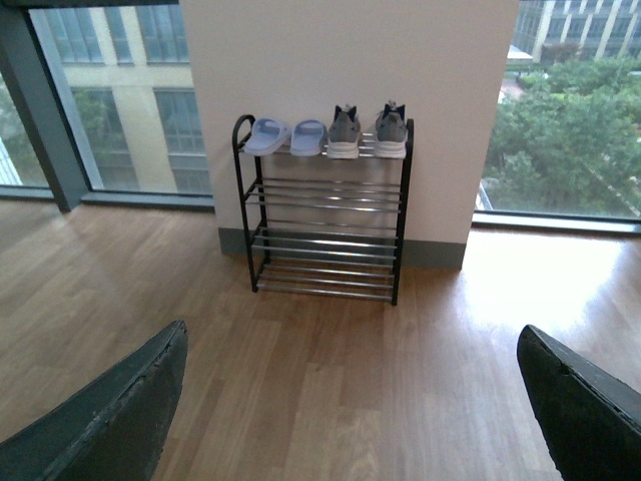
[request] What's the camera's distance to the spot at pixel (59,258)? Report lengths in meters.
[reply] 1.592m.
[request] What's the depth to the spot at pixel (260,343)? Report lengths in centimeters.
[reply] 116.1cm.
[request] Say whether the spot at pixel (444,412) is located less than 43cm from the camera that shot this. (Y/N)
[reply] N.
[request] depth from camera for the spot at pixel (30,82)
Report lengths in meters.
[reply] 1.646m.
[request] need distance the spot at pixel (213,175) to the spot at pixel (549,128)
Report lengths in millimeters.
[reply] 1225mm.
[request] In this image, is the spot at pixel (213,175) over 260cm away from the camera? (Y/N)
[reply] N.
